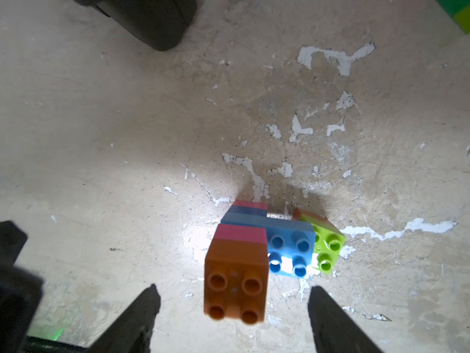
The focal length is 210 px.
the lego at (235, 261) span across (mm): 30
